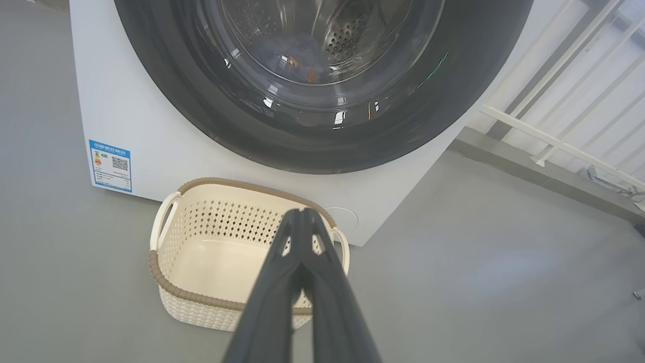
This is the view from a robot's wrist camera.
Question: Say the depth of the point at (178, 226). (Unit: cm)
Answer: The point at (178, 226) sits about 45.6 cm away.

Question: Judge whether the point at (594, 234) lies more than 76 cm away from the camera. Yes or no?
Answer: Yes.

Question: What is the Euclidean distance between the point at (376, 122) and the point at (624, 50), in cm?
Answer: About 148.2 cm.

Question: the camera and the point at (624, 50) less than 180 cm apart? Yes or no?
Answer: Yes.

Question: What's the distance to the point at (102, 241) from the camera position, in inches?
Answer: 18.1 in from the camera.

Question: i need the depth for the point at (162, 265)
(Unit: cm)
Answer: Approximately 39.1 cm.

